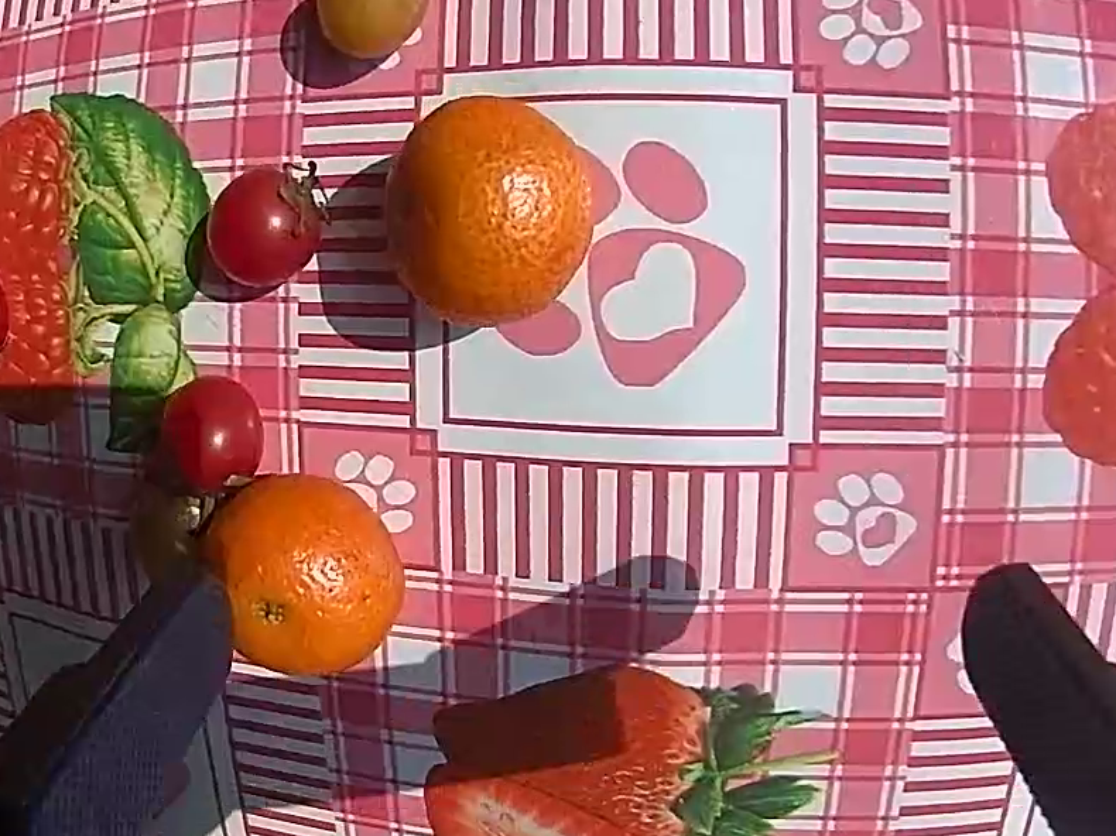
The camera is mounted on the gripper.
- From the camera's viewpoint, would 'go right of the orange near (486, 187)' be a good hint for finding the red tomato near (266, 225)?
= no
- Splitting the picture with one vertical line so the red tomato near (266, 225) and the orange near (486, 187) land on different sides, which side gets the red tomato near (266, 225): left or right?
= left
